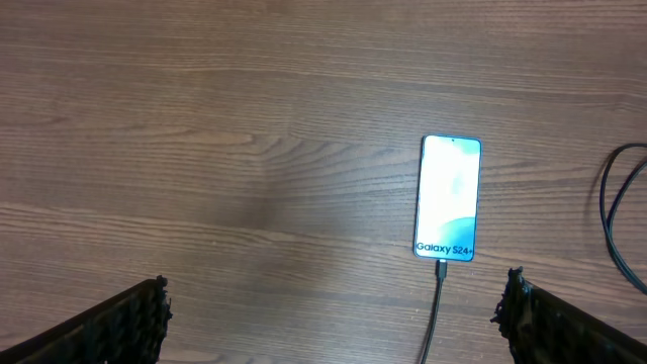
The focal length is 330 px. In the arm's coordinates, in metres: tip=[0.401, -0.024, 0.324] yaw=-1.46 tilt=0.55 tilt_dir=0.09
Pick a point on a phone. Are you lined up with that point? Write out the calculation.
Phone: pixel (450, 161)
Going straight down, the gripper lands at: (320, 233)
Gap right in the picture ≈ 0.165 m
Gap up in the picture ≈ 0.094 m
Picture right, in the arm's axes = (cos(yaw), sin(yaw)) = (cos(-1.46), sin(-1.46)) = (0.111, -0.994)
Picture up, in the arm's axes = (-sin(yaw), cos(yaw)) = (0.994, 0.111)
Move = gap right · picture right + gap up · picture up = 0.165 · (0.111, -0.994) + 0.094 · (0.994, 0.111) = (0.112, -0.154) m
New position = tip + move = (0.401, -0.024) + (0.112, -0.154) = (0.513, -0.178) m
Length of the move = √(0.112² + (-0.154)²) = 0.190 m
Lined up (within 0.02 m)? 0.190 ≥ 0.02, so no
